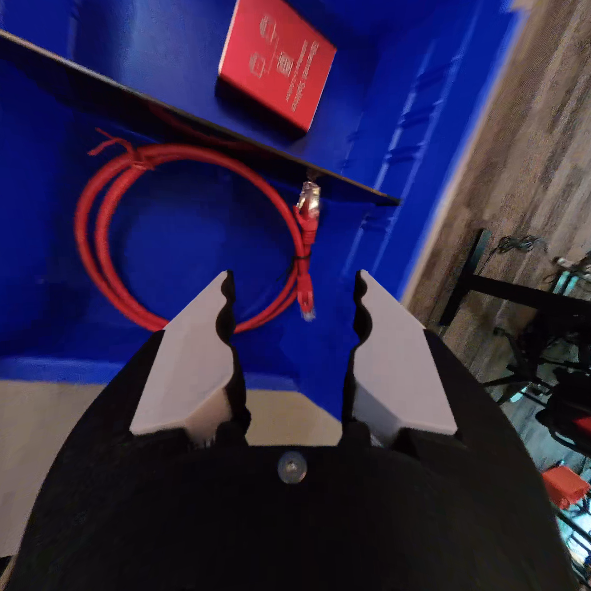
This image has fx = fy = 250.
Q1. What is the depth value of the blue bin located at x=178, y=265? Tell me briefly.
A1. Somewhere near 7.5 inches.

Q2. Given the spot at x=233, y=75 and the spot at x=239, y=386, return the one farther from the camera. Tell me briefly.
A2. the spot at x=233, y=75

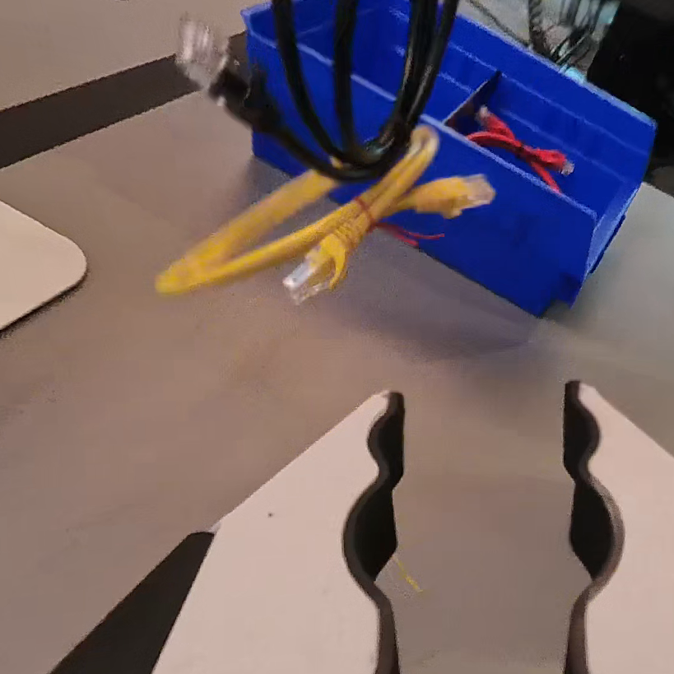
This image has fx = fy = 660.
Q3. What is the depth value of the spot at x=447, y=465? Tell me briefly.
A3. Somewhere near 15.5 inches.

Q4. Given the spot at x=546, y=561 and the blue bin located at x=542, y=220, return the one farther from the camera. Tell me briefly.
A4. the blue bin located at x=542, y=220

